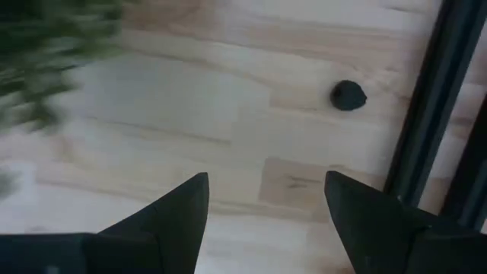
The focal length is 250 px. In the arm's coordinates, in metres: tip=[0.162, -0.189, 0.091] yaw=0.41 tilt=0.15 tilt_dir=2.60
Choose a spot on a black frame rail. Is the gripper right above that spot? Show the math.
Black frame rail: pixel (432, 114)
Spot straight below the gripper: (268, 132)
Offset right in the picture ≈ 0.121 m
Offset up in the picture ≈ 0.019 m
Picture right, in the arm's axes = (cos(yaw), sin(yaw)) = (cos(0.41), sin(0.41)) = (0.917, 0.399)
Picture up, in the arm's axes = (-sin(yaw), cos(yaw)) = (-0.399, 0.917)
Move = offset right × picture right + offset up × picture up = 0.121 × (0.917, 0.399) + 0.019 × (-0.399, 0.917) = (0.103, 0.066) m
New position = tip + move = (0.162, -0.189) + (0.103, 0.066) = (0.265, -0.123) m
Distance to move = √(0.103² + 0.066²) = 0.122 m
Lined up (within 0.02 m)? 0.122 ≥ 0.02, so no
